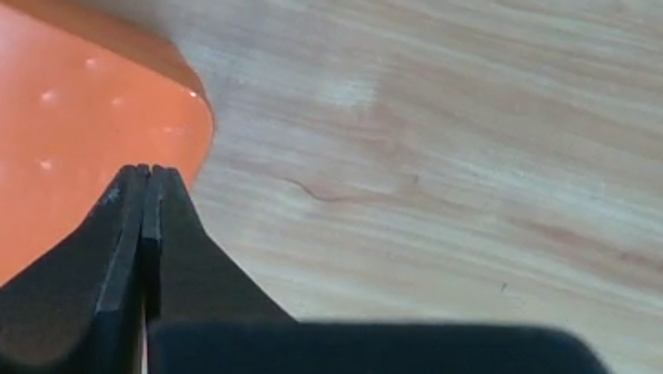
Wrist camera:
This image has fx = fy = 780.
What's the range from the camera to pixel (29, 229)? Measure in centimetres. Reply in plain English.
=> In this image, the depth of pixel (29, 229) is roughly 23.3 centimetres.
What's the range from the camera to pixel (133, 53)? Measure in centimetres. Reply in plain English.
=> In this image, the depth of pixel (133, 53) is roughly 22.6 centimetres.
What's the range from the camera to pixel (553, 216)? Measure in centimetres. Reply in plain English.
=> In this image, the depth of pixel (553, 216) is roughly 37.5 centimetres.
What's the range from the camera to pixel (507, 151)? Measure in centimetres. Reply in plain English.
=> In this image, the depth of pixel (507, 151) is roughly 35.7 centimetres.
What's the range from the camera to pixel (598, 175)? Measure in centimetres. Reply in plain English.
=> In this image, the depth of pixel (598, 175) is roughly 37.4 centimetres.
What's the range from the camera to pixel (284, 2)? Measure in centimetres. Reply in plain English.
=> In this image, the depth of pixel (284, 2) is roughly 30.5 centimetres.
